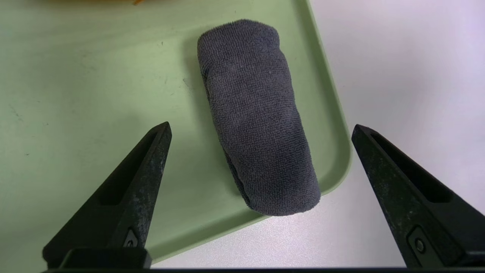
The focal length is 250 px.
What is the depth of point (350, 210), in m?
0.207
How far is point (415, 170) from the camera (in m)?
0.089
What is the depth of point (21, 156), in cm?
15.9
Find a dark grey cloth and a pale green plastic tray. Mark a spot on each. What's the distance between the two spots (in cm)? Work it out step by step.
Dark grey cloth: pixel (244, 71), depth ≈ 14.3 cm
Pale green plastic tray: pixel (100, 75), depth ≈ 16.9 cm
Offset across the image ≈ 10.1 cm
Depth offset = 16.9 − 14.3 = 2.6 cm
Straight-line distance = √(offset across the image² + depth offset²) = √(10.1² + 2.6²) = 10.4 cm
